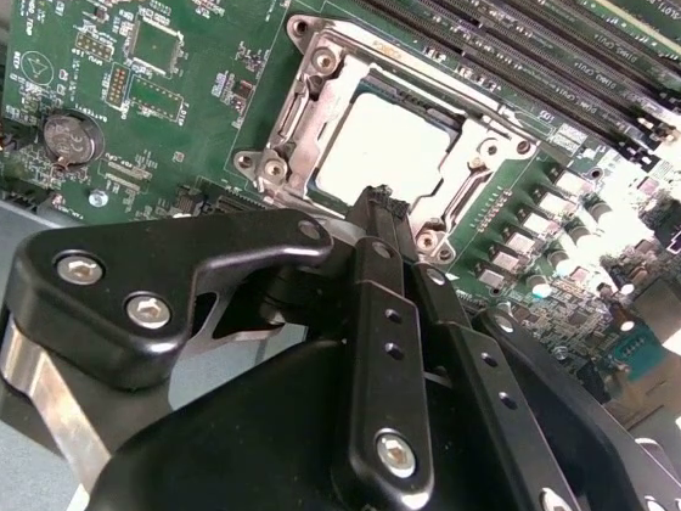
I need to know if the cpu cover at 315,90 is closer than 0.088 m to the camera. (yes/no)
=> no
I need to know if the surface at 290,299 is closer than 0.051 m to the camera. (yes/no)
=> no
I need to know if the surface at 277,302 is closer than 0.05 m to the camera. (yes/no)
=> no
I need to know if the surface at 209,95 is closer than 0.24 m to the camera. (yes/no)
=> yes
